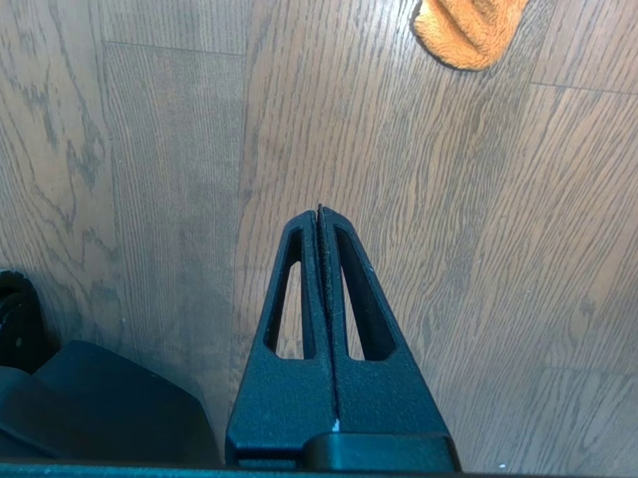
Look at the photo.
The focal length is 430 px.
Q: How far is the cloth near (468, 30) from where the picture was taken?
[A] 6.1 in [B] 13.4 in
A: B
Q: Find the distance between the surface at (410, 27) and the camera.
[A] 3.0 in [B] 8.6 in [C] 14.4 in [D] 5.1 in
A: C
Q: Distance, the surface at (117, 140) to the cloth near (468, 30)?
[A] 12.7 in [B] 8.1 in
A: A
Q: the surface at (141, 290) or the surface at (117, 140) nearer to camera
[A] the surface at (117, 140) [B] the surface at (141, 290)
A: A
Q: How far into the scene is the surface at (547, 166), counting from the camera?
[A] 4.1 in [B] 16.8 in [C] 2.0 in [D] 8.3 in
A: B
